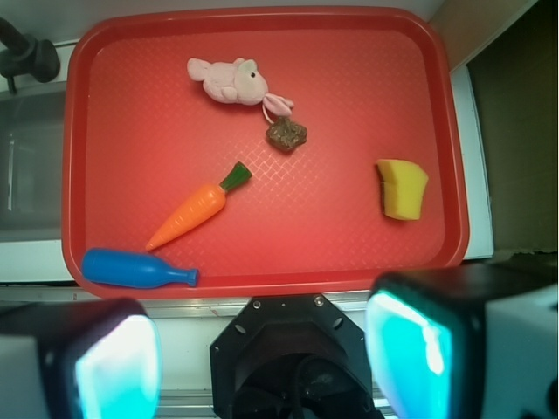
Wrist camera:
- What's the depth to the green sponge @ (402, 188) in centimeters? No need to be exact. Leave out the unit.
= 29
- How far off is the spot at (121, 210) from the green sponge @ (402, 188) in centimeters? No need to be exact. Leave out the unit.
= 29
- Tell me the distance from the viewpoint to the spot at (141, 128). (Unit: centimeters) No need to be exact. Leave out the unit.
= 31
- Looking at this photo, what's the depth of the spot at (79, 24) in centimeters? No need to be exact. Leave out the unit.
= 30
- Distance of the spot at (360, 204) from the lens in centimeters? No need to be exact. Leave out the unit.
= 30
- camera to the spot at (195, 156) distance pls
(Unit: centimeters) No need to be exact. Leave out the unit.
= 31
